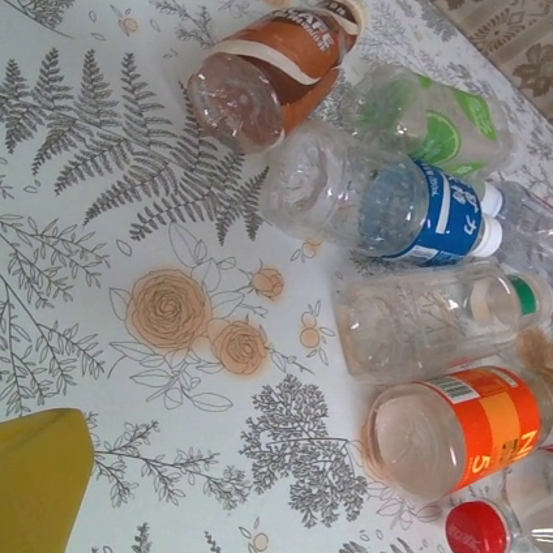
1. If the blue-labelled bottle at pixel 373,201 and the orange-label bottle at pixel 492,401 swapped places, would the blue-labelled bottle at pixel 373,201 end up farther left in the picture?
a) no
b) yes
a
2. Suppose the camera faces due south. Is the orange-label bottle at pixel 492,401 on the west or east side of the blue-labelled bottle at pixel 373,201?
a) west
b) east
a
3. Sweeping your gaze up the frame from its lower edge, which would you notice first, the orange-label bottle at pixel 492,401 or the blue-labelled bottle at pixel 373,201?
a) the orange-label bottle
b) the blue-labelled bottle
a
